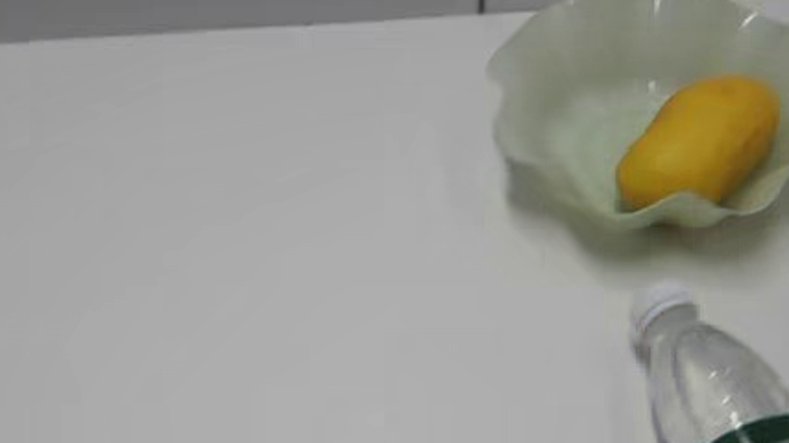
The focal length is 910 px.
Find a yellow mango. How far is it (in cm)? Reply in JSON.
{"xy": [710, 135], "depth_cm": 50.6}
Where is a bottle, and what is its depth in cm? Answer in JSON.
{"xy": [734, 431], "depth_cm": 38.5}
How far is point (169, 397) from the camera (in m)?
0.447
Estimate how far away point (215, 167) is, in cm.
56.0
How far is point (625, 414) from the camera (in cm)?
44.6
